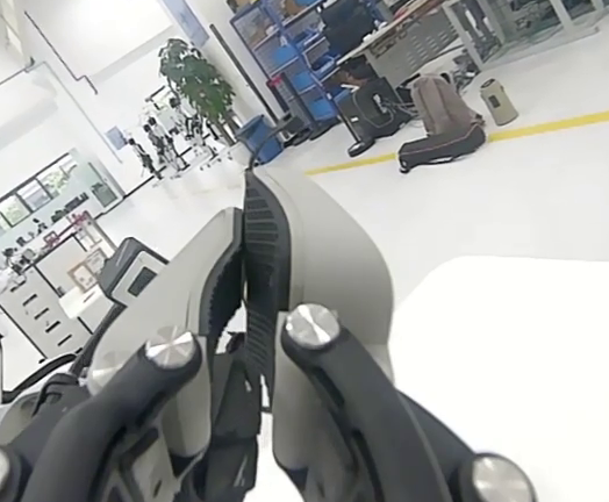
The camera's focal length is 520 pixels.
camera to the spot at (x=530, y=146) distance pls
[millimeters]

About 2526 millimeters

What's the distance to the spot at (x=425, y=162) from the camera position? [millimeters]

About 3081 millimeters

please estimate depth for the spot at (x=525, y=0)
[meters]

About 3.872 meters

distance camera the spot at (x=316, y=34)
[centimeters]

About 431.7 centimeters

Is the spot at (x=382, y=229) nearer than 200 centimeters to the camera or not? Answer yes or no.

No

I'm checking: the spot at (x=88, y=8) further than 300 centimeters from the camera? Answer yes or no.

Yes

